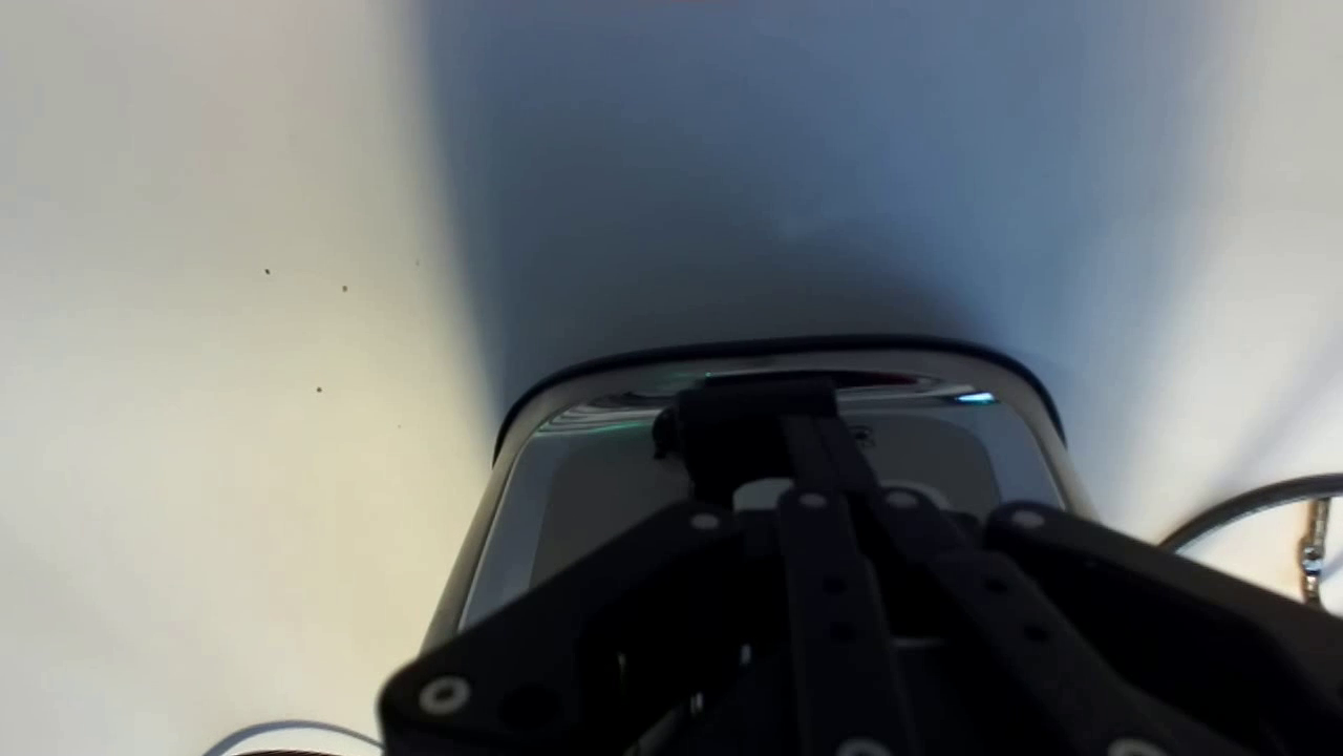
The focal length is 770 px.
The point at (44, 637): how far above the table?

It's 0.0 inches up.

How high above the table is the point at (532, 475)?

Its height is 2.4 inches.

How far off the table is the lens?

It's 8.6 inches up.

